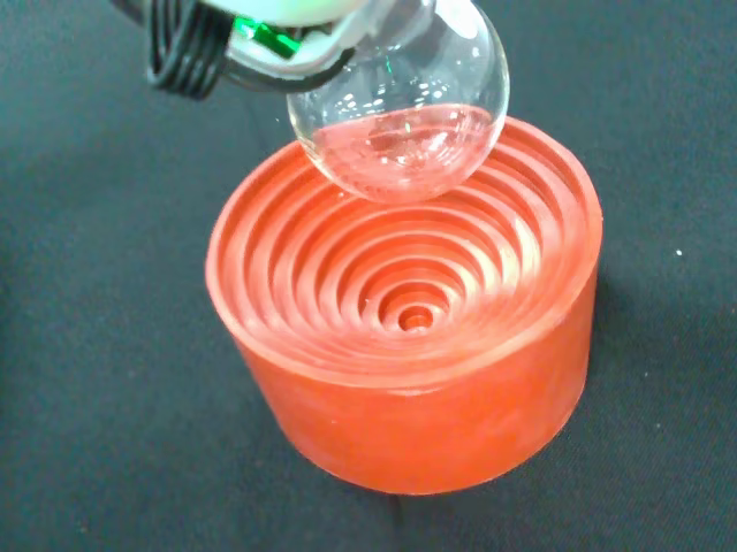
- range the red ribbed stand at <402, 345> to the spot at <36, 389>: 12.6 centimeters
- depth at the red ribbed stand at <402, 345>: 17.2 centimeters
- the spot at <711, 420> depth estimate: 17.9 centimeters
